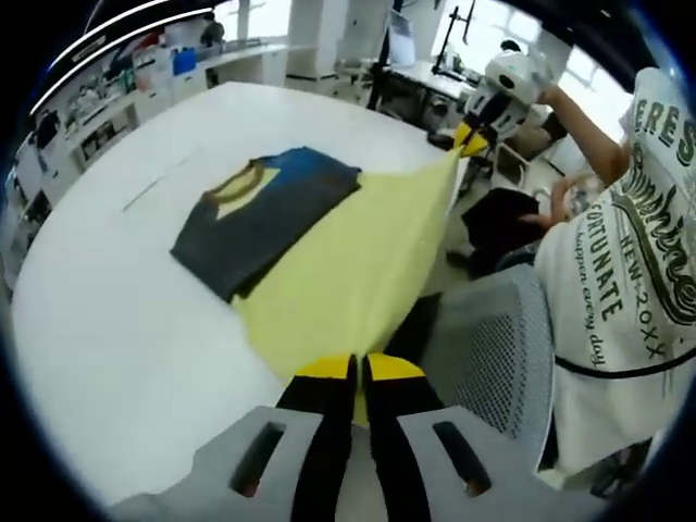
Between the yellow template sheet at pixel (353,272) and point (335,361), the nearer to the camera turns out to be point (335,361).
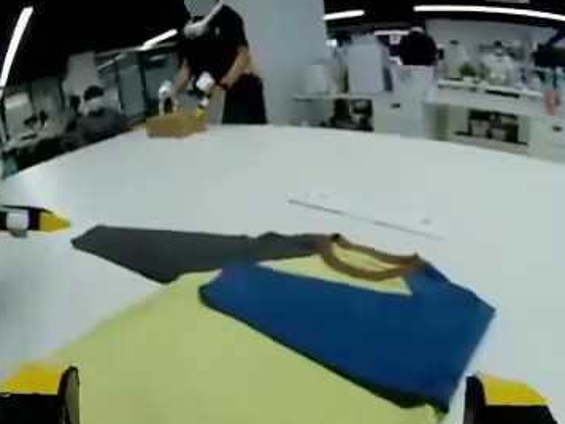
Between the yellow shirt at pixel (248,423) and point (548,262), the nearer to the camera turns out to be the yellow shirt at pixel (248,423).
